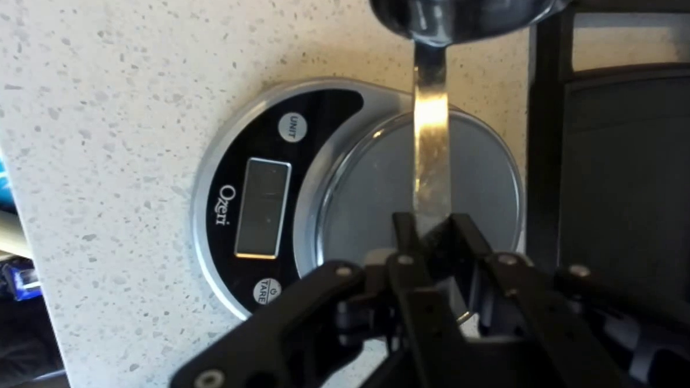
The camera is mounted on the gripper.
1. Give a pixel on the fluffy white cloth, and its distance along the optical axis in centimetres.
I don't see the fluffy white cloth anywhere in the frame.
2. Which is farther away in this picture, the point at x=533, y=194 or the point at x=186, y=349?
Probably the point at x=533, y=194.
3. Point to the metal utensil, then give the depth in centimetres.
x=432, y=139, 16.7 cm
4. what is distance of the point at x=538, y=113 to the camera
I'd say 30.5 cm.
